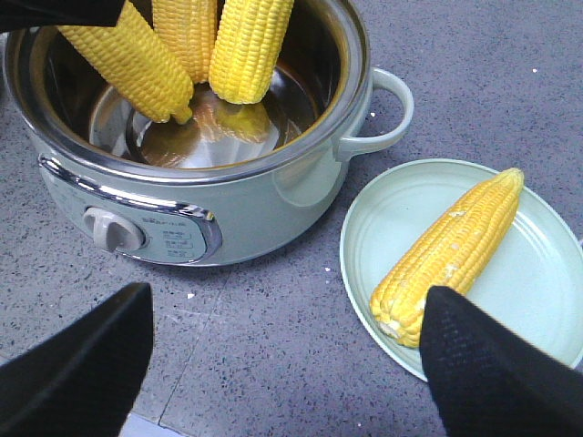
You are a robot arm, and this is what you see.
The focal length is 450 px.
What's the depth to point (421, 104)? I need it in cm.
Approximately 48.0 cm.
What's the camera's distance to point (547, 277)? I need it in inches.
Approximately 14.4 in.
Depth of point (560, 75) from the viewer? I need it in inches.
Approximately 20.5 in.
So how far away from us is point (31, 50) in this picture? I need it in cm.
Approximately 29.8 cm.
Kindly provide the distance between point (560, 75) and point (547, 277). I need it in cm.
Approximately 27.7 cm.
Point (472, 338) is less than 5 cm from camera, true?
No.
